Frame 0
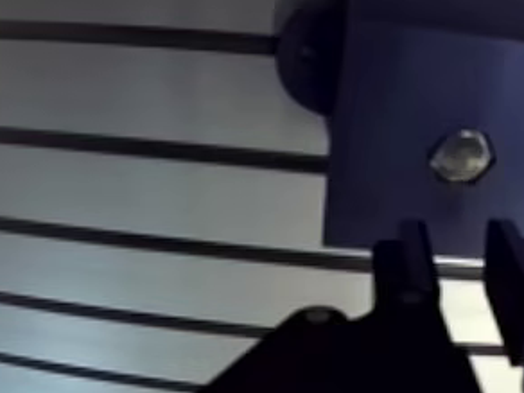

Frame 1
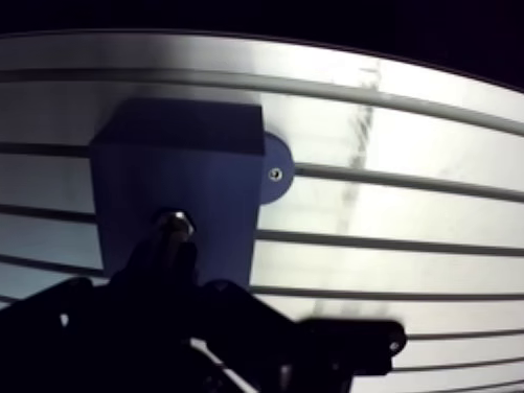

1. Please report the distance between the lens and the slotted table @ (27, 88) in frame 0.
About 10.9 inches.
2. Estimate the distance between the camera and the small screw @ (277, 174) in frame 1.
About 9.2 inches.
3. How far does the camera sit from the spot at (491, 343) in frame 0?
About 13.0 inches.
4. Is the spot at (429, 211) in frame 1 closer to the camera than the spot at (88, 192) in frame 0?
Yes.
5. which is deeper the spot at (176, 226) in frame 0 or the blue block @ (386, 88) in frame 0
The spot at (176, 226) in frame 0.
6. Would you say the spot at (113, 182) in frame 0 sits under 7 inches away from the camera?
No.
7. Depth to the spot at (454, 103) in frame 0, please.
About 7.2 inches.
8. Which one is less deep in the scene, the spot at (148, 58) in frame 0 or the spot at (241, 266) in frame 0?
The spot at (148, 58) in frame 0.
